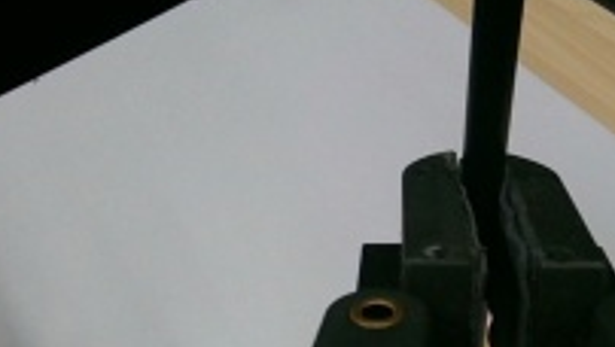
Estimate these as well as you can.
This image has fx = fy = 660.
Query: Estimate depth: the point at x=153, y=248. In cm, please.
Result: 37.9 cm
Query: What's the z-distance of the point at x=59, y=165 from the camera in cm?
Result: 43.3 cm
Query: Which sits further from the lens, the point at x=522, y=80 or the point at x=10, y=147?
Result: The point at x=10, y=147
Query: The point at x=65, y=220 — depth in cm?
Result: 40.5 cm
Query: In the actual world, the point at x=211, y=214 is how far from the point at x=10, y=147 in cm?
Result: 15.7 cm
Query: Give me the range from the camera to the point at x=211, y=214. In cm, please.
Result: 38.2 cm
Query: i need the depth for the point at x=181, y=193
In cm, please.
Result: 39.6 cm
